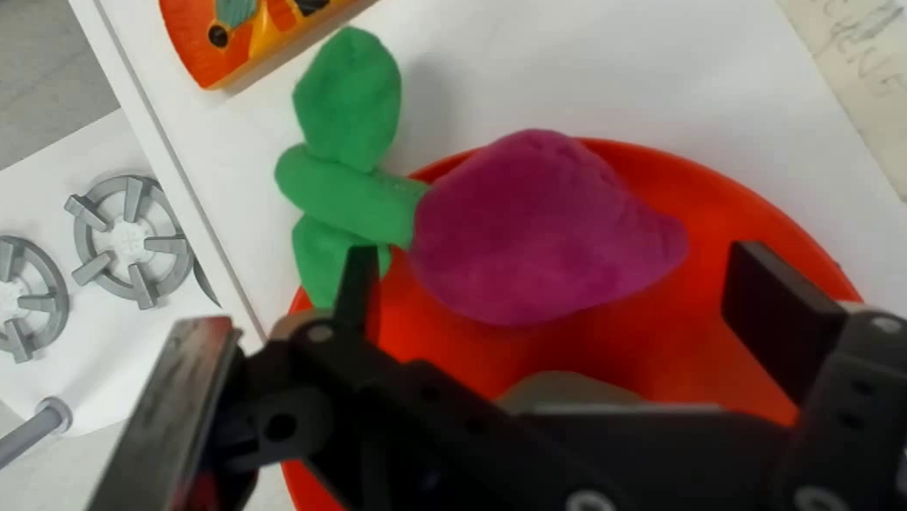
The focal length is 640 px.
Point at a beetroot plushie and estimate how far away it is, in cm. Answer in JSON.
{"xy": [531, 240], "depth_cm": 15.9}
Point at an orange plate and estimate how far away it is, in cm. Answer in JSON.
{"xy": [651, 342], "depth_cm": 19.5}
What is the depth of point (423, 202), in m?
0.172
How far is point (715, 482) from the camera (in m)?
0.083
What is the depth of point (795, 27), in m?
0.181
